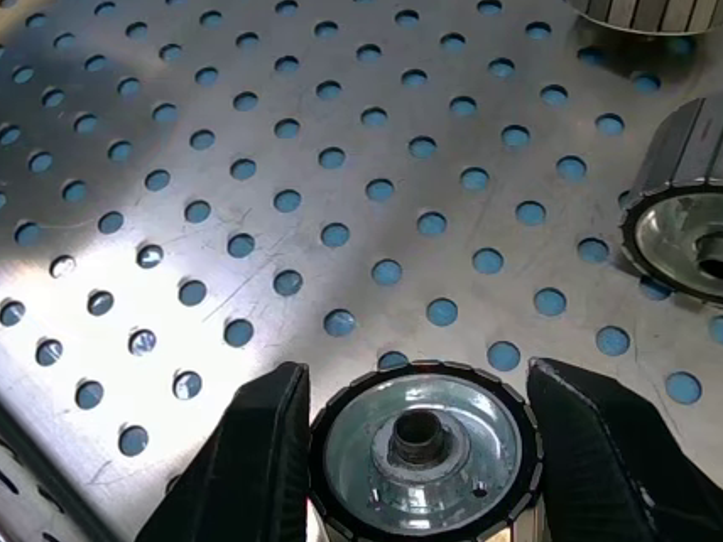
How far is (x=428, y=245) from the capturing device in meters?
0.160

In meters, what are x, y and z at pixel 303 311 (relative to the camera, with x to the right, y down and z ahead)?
(-0.014, 0.009, 0.155)

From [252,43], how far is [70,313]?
99mm

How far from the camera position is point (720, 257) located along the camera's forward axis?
0.447 ft

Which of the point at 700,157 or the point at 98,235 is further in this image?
the point at 98,235

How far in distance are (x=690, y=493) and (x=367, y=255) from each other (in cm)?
10.3

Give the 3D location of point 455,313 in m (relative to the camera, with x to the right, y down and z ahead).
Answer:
(0.021, 0.009, 0.151)

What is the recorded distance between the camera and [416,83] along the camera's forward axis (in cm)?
18.9

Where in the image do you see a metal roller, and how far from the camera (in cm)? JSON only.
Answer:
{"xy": [428, 485], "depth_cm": 9.3}

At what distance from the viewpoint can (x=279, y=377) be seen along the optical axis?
0.093 m

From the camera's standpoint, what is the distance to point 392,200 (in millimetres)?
168

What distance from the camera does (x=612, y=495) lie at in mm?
70

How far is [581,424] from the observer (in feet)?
0.264

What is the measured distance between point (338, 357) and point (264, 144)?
6.7 centimetres

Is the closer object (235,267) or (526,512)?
(526,512)

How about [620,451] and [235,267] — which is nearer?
[620,451]

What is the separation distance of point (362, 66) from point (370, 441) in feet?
0.406

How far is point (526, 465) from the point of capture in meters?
0.093
